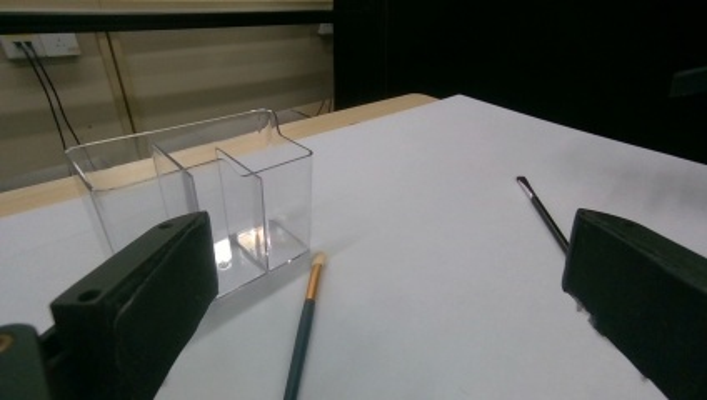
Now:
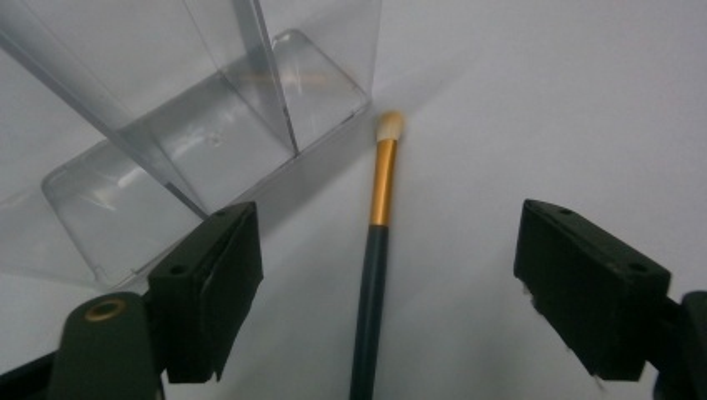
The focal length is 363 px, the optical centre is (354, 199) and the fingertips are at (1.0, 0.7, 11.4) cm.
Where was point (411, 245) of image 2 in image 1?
[328, 318]
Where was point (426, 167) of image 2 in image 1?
[339, 279]
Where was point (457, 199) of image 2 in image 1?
[357, 292]
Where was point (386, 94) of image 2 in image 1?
[318, 247]
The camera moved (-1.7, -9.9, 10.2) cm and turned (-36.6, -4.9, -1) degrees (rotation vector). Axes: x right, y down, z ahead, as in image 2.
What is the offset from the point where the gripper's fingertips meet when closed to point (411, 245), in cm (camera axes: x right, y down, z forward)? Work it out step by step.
Same point in image 1: (328, 318)
Lens distortion: small
With the camera's turn undone = (328, 318) rotated by (36.6, 4.9, 1) degrees = (360, 78)
Disparity in y = 78 − 245 = -167 px
Pixels from centre = 78 − 199 = -121 px
Depth = (focal length × move down − pixels from centre × move ahead) / disparity = (363 × (-9.9) − (-121) × 10.2) / (-167) = (-3593.7 − (-1234.2)) / (-167) = -2359.5 / (-167) = 14.1 cm
Right of the camera = (x − centre x) × depth / focal length = (411 − 354) × 14.1 / 363 = 2.2 cm
Down from the camera = (y − centre y) × depth / focal length = (245 − 199) × 14.1 / 363 = 1.8 cm
From the fingertips = (right, down, depth) − fingertips = (2.2, 1.8, 14.1) − (1.0, 0.7, 11.4) = (1.2, 1.1, 2.7) cm
Between the fingers? no
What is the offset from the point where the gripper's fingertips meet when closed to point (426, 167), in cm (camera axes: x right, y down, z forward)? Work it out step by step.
Same point in image 1: (339, 279)
Lens distortion: small
With the camera's turn undone = (339, 279) rotated by (36.6, 4.9, 1) degrees = (372, 36)
Disparity in y = 36 − 167 = -131 px
Pixels from centre = 36 − 199 = -163 px
Depth = (focal length × move down − pixels from centre × move ahead) / disparity = (363 × (-9.9) − (-163) × 10.2) / (-131) = (-3593.7 − (-1662.6)) / (-131) = -1931.1 / (-131) = 14.7 cm
Right of the camera = (x − centre x) × depth / focal length = (426 − 354) × 14.7 / 363 = 2.9 cm
Down from the camera = (y − centre y) × depth / focal length = (167 − 199) × 14.7 / 363 = -1.3 cm
From the fingertips = (right, down, depth) − fingertips = (2.9, -1.3, 14.7) − (1.0, 0.7, 11.4) = (1.9, -2.0, 3.3) cm
Between the fingers? no
